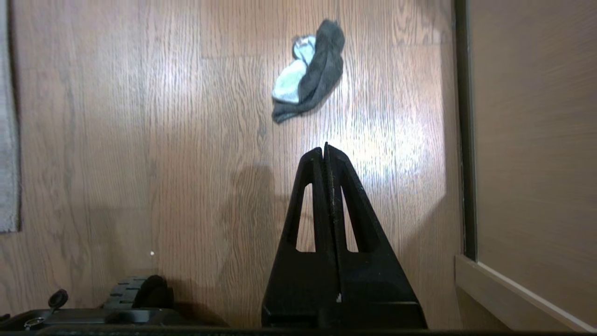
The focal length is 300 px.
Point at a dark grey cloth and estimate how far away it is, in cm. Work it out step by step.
Pixel: (320, 80)
Opposite edges: (290, 118), (342, 31)
Size in pixels = √((342 - 290)² + (118 - 31)²) = 101 px
True size ≈ 19.8 cm
Depth = focal length · true size / size in pixels = 300 · 19.8 / 101 = 58.8 cm
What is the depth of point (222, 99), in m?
0.611
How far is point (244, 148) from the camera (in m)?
0.608
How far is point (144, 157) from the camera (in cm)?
61.7
